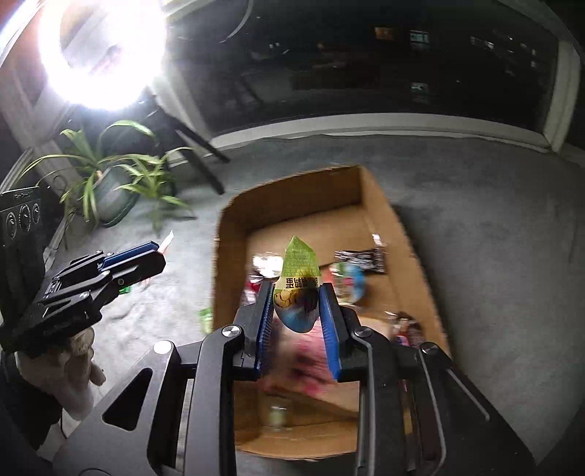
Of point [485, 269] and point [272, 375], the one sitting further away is point [485, 269].
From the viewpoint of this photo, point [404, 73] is 293mm away.
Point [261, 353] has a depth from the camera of 75mm.
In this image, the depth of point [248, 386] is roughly 170mm.
